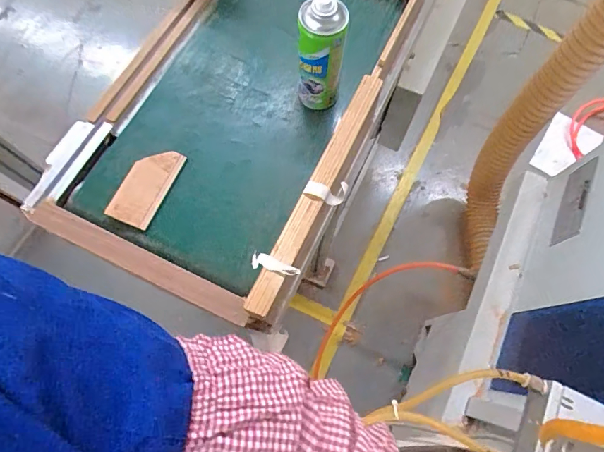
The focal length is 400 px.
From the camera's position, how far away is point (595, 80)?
5.455ft

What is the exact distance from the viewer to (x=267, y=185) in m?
0.60

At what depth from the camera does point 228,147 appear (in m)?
0.62

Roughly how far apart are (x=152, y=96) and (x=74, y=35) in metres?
1.42

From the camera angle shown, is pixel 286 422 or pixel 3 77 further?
pixel 3 77

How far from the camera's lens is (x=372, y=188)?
5.031ft

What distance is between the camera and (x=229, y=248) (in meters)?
0.58

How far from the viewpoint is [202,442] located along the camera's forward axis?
0.23m

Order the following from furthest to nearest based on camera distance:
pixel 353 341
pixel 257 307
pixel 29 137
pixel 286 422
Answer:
pixel 29 137 > pixel 353 341 > pixel 257 307 > pixel 286 422

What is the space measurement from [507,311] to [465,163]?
0.86m

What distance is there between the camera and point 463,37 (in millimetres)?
1819

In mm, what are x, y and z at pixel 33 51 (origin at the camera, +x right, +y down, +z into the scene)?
(-1115, -729, 1683)

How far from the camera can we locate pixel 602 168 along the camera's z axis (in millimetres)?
708

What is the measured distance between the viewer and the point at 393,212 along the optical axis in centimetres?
149.2

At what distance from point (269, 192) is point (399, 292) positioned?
0.88 m

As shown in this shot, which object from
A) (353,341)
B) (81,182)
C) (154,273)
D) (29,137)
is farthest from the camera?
(29,137)

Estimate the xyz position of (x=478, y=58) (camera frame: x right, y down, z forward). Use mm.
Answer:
(780, -744, 1735)

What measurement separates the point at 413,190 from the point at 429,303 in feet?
1.50

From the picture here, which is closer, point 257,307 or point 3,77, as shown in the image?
point 257,307

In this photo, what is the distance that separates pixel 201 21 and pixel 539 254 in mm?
763

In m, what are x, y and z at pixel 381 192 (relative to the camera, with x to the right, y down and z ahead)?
(0.307, -0.131, 1.540)

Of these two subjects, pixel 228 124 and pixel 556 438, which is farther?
pixel 228 124

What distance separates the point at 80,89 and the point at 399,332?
4.975 ft
